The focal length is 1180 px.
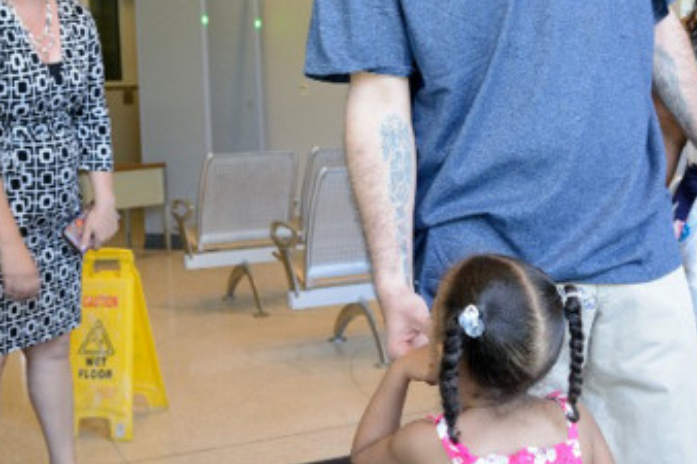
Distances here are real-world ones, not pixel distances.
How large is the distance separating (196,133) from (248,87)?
0.93 metres

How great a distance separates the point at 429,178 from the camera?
1776mm

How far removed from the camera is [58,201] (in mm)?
2916

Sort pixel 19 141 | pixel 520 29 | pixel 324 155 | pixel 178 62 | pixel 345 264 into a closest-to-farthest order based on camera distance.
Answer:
pixel 520 29, pixel 19 141, pixel 345 264, pixel 324 155, pixel 178 62

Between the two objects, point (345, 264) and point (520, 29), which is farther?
point (345, 264)

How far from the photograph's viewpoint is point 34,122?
2.86m

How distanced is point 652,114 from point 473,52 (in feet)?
1.04

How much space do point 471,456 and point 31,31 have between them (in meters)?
1.68

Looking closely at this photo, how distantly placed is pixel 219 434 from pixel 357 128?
2645mm

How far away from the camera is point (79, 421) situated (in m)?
4.24

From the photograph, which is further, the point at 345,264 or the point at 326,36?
the point at 345,264

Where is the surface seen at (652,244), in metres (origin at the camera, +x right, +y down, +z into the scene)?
(0.46, 0.02, 1.76)

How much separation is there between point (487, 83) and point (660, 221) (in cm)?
36

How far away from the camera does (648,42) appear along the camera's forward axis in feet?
5.70

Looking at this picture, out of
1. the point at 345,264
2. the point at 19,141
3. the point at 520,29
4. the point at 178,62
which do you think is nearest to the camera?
the point at 520,29

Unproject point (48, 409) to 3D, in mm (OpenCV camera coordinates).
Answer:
(-763, 448, 3095)

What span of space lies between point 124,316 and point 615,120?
8.65 feet

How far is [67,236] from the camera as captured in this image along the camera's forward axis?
300cm

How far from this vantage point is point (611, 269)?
5.68 ft

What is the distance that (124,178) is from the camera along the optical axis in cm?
952

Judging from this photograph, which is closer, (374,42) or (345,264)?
(374,42)

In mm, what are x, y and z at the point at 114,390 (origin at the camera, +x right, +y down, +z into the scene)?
(-782, 527, 4051)

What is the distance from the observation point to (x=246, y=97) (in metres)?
10.7
